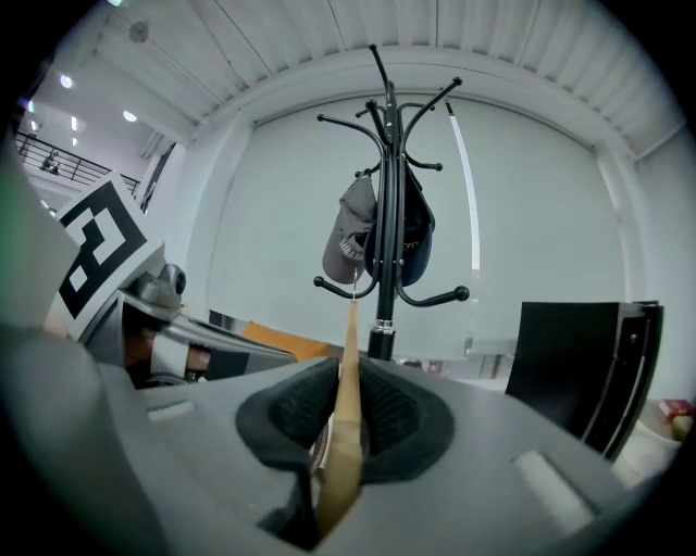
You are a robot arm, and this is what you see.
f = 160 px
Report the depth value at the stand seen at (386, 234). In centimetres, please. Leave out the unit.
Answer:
30.7
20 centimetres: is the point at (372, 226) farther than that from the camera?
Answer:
Yes.
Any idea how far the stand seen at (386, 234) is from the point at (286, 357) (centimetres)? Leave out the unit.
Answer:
26.8
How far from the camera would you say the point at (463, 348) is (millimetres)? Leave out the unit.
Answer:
632
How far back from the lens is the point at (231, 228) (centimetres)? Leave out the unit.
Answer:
104.8
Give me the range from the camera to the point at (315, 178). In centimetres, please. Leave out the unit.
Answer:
90.4
